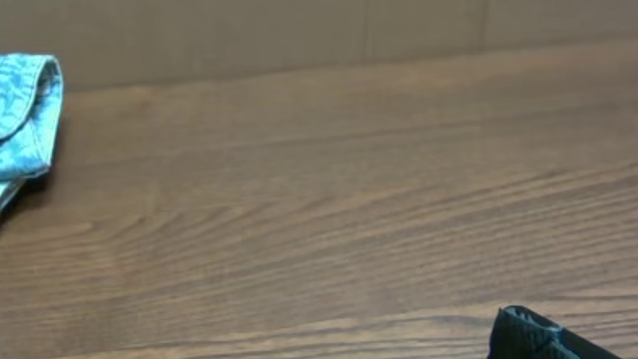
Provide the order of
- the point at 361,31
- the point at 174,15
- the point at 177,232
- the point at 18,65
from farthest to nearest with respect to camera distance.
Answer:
1. the point at 361,31
2. the point at 174,15
3. the point at 18,65
4. the point at 177,232

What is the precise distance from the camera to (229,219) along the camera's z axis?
0.393 m

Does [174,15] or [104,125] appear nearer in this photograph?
[104,125]

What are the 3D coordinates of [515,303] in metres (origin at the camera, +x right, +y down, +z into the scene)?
(0.113, 0.072, 0.333)

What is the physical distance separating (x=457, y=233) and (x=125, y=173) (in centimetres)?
27.2

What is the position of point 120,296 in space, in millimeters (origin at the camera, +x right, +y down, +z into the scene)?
(-126, 75, 325)

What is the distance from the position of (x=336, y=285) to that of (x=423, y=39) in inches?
15.65

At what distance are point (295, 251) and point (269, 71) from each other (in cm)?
31.4

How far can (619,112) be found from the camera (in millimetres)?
536

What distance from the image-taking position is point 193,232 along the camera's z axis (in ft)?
1.245

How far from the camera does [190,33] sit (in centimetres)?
57.6

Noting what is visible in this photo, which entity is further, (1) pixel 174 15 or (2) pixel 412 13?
(2) pixel 412 13

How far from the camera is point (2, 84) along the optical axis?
417mm

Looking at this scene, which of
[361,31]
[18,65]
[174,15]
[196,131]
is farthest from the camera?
[361,31]

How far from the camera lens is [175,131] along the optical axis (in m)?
0.501

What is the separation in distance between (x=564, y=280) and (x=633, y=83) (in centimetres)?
33.7

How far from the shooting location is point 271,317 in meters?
0.317

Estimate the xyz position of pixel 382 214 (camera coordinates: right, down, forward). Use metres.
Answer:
(0.045, 0.025, 0.401)

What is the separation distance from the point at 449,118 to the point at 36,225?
381 millimetres

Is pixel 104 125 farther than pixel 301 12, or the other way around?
pixel 301 12

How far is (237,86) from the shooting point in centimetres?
58.7

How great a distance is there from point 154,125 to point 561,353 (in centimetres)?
48.2

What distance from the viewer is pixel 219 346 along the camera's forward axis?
29.8cm
